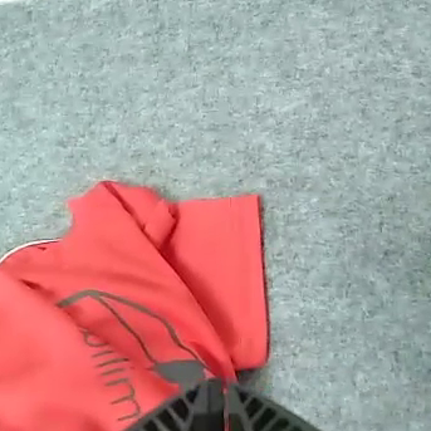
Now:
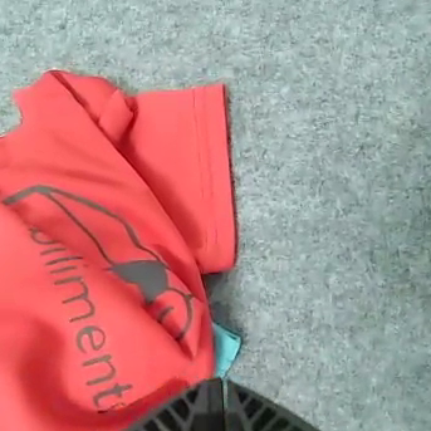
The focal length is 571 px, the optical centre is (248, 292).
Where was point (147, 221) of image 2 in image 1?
[187, 321]
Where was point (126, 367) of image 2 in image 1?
out of view
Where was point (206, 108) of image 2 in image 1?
[242, 216]
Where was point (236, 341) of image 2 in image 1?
out of view
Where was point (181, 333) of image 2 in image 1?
out of view
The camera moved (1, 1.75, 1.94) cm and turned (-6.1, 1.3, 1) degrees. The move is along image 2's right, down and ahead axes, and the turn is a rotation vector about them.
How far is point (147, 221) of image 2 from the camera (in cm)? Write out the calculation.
Same point in image 1: (187, 321)
Lens distortion: small
With the camera's turn undone = (187, 321) rotated by (6.1, -1.3, -1) degrees = (174, 261)
Disparity in y = 261 - 221 = 40 px
Pixels from centre = 261 - 292 = -31 px
Depth = (focal length * move down - pixels from centre * move ahead) / disparity = (571 * 1.75 - (-31) * 1.94) / 40 = (999.25 - (-60.14)) / 40 = 1059.39 / 40 = 26.5 cm
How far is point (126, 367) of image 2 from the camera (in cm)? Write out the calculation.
Same point in image 1: out of view, so can't triangulate
Estimated depth: about 22.7 cm
